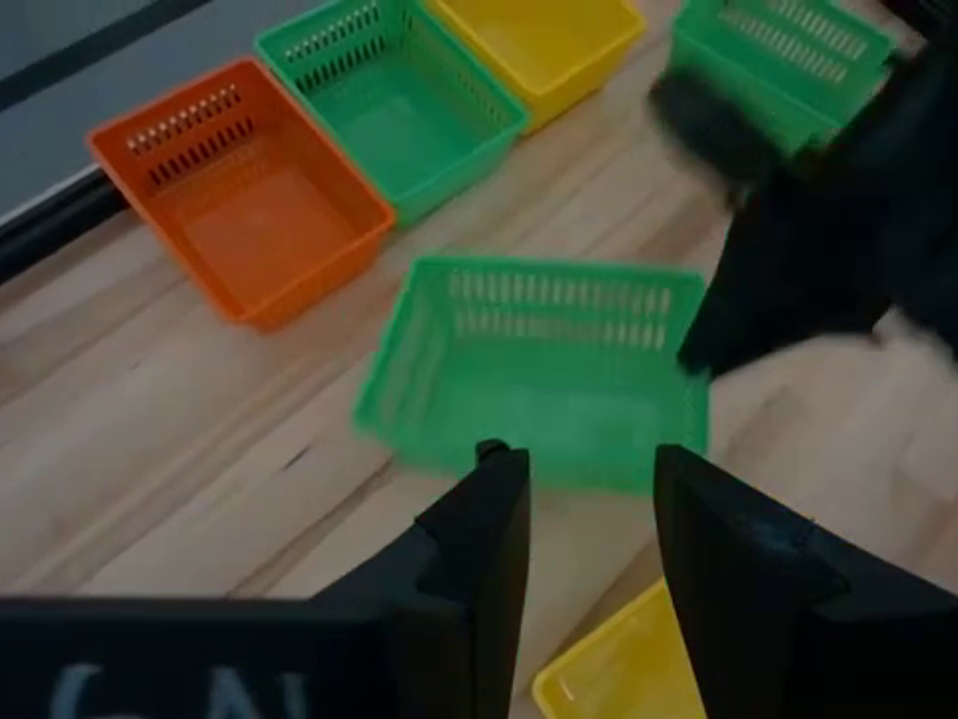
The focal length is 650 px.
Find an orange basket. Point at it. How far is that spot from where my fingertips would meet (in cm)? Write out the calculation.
Where the fingertips would meet: at (601, 479), depth ≈ 11.0 cm
Orange basket: at (264, 210), depth ≈ 42.3 cm
Ahead = object depth - fingertip depth = 42.3 - 11.0 = 31.3 cm
Right of the fingertips ≈ -19.2 cm
Down from the fingertips ≈ -12.1 cm
Distance = √(ahead² + right² + down²) = √(31.3² + (-19.2)² + (-12.1)²) = 38.7 cm
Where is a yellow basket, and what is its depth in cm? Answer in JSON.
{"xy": [623, 678], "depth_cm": 36.8}
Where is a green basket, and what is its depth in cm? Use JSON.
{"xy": [525, 358], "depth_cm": 41.8}
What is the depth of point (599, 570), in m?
0.387
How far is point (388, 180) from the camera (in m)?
0.443
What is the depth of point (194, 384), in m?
0.383
